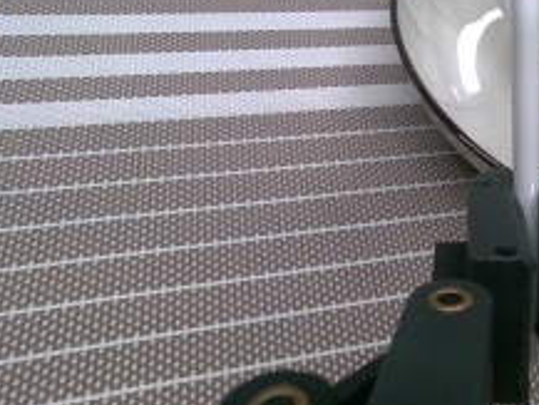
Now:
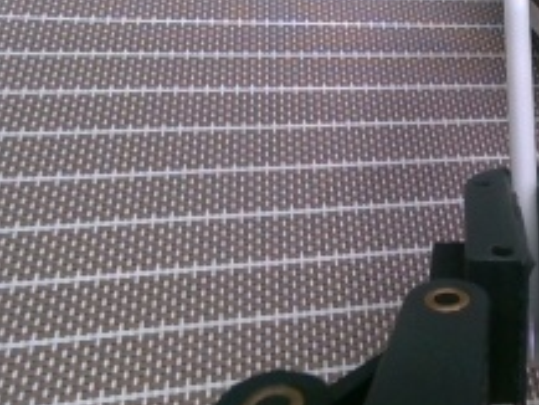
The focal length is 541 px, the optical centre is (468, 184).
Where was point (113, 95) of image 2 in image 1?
[64, 227]
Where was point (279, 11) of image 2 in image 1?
[219, 132]
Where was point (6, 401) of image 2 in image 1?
out of view
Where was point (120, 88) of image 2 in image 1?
[71, 219]
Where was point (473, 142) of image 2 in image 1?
[398, 241]
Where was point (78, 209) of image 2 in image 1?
[31, 341]
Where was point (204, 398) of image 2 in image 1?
out of view
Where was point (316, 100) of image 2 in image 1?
[254, 214]
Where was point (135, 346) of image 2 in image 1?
out of view
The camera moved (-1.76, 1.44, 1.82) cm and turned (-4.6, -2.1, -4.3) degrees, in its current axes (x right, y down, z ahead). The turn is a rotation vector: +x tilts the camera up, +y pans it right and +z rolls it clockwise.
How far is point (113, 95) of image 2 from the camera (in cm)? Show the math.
Match in image 1: (64, 227)
Lens distortion: small
With the camera's turn undone = (64, 227) rotated by (4.6, 2.1, 4.3) degrees = (94, 154)
Disparity in y = 154 - 95 = 59 px
Pixels from centre = 154 - 184 = -30 px
Depth = (focal length * move down - pixels from centre * move ahead) / disparity = (541 * 1.44 - (-30) * 1.82) / 59 = (779.04 - (-54.6)) / 59 = 833.64 / 59 = 14.1 cm
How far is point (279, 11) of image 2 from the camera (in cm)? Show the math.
Match in image 1: (219, 132)
Lens distortion: small
With the camera's turn undone = (219, 132) rotated by (4.6, 2.1, 4.3) degrees = (246, 71)
Disparity in y = 71 - 11 = 60 px
Pixels from centre = 71 - 184 = -113 px
Depth = (focal length * move down - pixels from centre * move ahead) / disparity = (541 * 1.44 - (-113) * 1.82) / 60 = (779.04 - (-205.66)) / 60 = 984.7 / 60 = 16.4 cm
